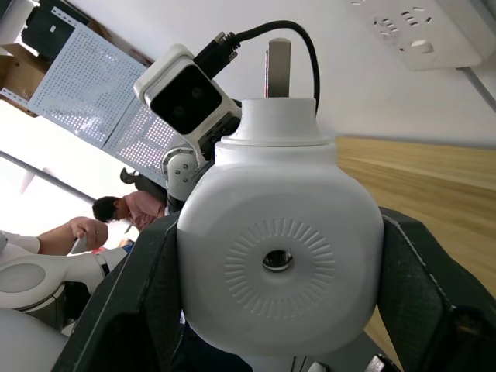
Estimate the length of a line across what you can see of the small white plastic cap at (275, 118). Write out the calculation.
True span ≈ 1.3 cm
Edges: (275, 98), (275, 146)
Span in pixels = 146 − 98 = 48 px
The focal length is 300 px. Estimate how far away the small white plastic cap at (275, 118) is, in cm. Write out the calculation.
Distance from the camera = focal length × true span / span in pixels = 300 × 1.3 / 48 = 8.1 cm
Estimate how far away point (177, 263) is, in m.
0.084
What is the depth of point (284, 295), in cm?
8.3
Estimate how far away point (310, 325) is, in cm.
8.4
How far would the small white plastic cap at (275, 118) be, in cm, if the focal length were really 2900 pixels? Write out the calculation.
Distance from the camera = focal length × true span / span in pixels = 2900 × 1.3 / 48 = 78.5 cm
